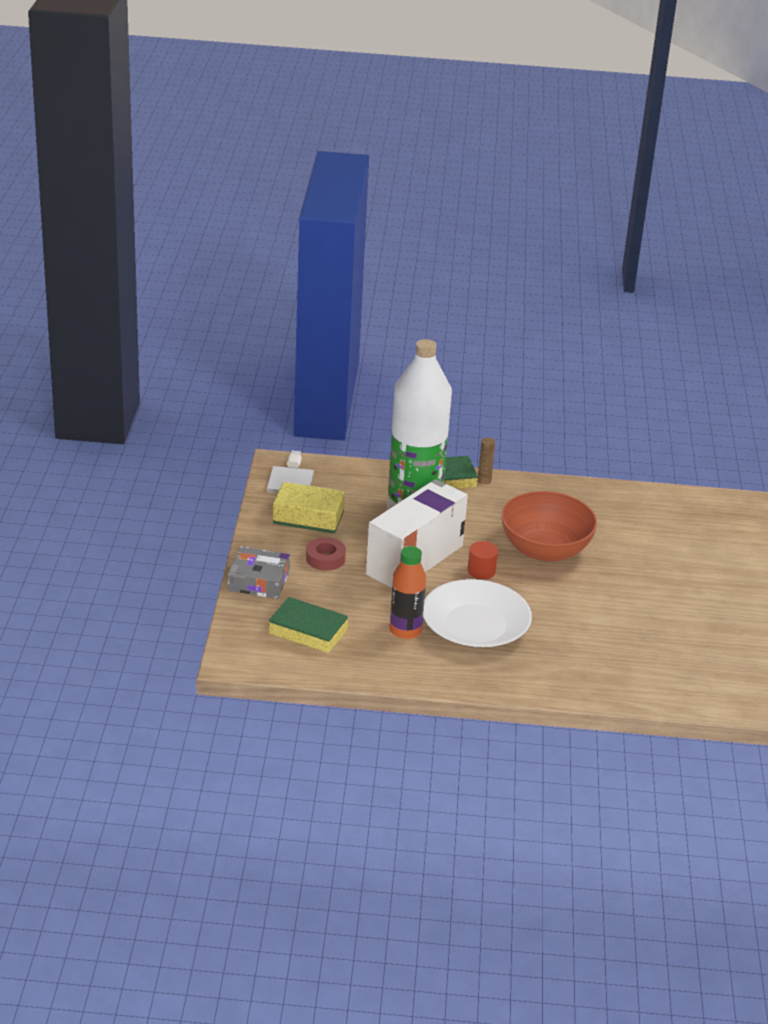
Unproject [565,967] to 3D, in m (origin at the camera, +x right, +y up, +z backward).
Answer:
(0.326, -0.818, -3.163)

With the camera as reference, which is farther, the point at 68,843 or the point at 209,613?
the point at 209,613

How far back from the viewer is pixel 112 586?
402.2 centimetres

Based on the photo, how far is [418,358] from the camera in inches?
104.82

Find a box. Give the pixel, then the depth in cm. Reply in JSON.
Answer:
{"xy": [259, 572], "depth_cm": 262.8}

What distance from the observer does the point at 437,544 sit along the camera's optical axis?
270.2cm

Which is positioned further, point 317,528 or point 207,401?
point 207,401

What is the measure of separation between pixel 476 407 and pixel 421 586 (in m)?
2.280

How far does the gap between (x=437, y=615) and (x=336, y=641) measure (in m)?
0.161

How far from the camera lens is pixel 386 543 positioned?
2633 mm

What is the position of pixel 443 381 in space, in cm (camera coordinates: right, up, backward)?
(9.1, 19.9, -268.3)

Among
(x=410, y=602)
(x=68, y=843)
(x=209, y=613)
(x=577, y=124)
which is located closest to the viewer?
(x=410, y=602)

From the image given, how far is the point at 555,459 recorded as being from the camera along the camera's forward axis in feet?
14.979

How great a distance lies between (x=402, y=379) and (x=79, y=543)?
5.471 feet

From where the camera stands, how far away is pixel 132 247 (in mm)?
4392

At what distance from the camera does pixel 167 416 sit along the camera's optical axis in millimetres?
4642

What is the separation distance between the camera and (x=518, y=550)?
2.767m

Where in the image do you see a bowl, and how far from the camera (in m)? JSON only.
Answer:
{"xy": [548, 525], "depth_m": 2.809}

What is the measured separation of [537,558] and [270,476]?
47.5cm
